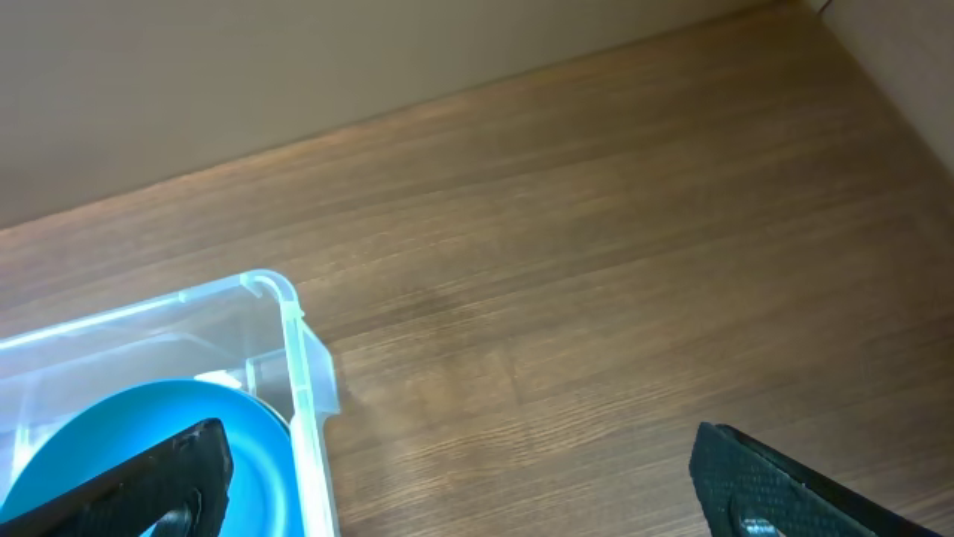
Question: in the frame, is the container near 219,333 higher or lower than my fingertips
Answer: Higher

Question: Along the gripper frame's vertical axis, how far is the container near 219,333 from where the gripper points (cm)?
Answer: 12.8 cm down

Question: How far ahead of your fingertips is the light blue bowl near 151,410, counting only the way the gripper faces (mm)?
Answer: Approximately 215 mm

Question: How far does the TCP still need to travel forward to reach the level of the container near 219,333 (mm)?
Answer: Approximately 241 mm

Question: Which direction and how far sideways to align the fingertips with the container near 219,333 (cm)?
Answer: 19.6 cm left

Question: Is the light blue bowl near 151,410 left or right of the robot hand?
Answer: Left

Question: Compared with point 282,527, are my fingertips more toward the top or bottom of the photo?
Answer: Top

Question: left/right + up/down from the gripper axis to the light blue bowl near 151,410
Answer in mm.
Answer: 248 mm left; 182 mm down

